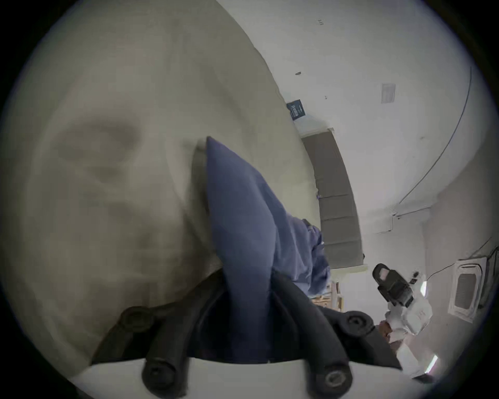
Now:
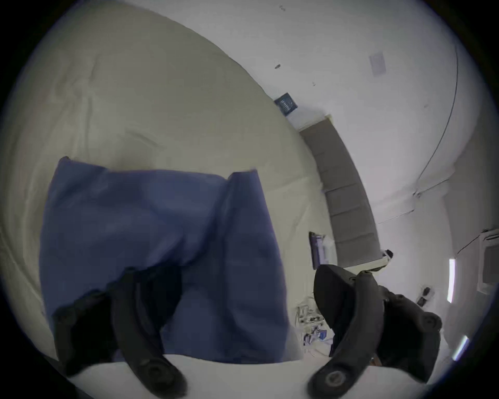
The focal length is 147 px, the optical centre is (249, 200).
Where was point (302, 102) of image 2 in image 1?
[310, 111]
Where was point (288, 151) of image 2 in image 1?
[296, 153]
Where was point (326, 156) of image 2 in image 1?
[324, 165]
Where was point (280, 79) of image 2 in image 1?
[296, 86]
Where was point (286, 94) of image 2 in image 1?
[298, 101]
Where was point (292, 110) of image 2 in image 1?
[299, 116]
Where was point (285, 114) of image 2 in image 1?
[293, 119]
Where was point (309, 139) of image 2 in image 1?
[308, 146]
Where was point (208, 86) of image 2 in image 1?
[253, 77]
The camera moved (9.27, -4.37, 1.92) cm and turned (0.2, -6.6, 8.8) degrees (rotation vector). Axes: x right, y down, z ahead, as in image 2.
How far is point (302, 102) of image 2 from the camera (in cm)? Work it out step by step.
Match in image 1: (310, 111)
Lens distortion: too large to triangulate
Depth by eye ~ 96.6 cm
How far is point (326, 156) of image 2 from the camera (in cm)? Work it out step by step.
Match in image 1: (324, 165)
Lens distortion: too large to triangulate
Depth by eye ~ 93.8 cm
